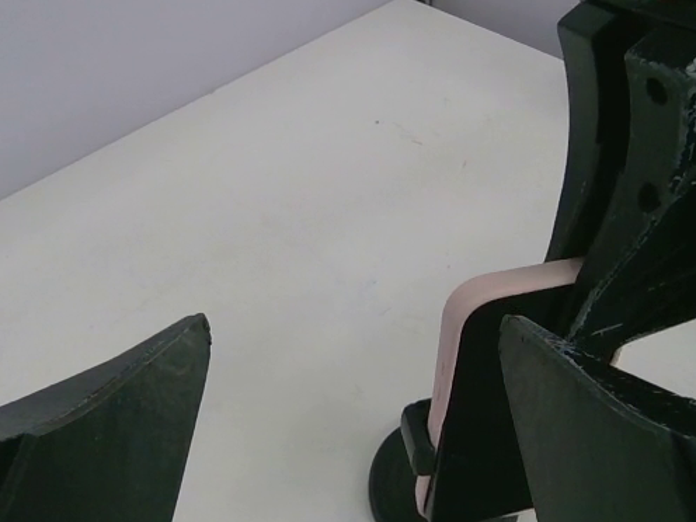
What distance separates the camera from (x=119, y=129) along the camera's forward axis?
0.691 metres

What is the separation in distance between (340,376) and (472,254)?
18.9 cm

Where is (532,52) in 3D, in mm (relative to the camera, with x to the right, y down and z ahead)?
(273, -307, 805)

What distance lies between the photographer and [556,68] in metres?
0.775

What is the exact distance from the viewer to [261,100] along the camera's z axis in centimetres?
74.2

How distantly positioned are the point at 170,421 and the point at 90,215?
55.6 cm

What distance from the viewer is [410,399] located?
18.15 inches

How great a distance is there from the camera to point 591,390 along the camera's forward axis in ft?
0.299

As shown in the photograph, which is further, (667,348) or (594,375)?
(667,348)

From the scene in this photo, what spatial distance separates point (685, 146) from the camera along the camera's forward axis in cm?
14.4

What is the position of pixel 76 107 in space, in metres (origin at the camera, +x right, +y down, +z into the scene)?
(-0.312, -0.177, 0.636)

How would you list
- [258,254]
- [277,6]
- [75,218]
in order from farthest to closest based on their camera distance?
[277,6]
[75,218]
[258,254]

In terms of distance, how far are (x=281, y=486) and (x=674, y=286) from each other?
1.087 ft

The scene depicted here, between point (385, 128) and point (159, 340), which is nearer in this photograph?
point (159, 340)

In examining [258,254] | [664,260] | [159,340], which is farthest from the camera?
[258,254]

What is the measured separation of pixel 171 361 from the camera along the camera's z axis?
4.77 inches

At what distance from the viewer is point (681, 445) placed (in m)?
0.065

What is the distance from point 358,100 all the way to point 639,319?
0.605m

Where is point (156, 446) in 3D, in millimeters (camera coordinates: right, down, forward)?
(-39, 38, 113)

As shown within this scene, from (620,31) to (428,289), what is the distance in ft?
1.274

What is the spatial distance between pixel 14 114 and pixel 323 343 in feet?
1.368

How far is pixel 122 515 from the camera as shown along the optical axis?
97 mm

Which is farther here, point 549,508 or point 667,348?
point 667,348
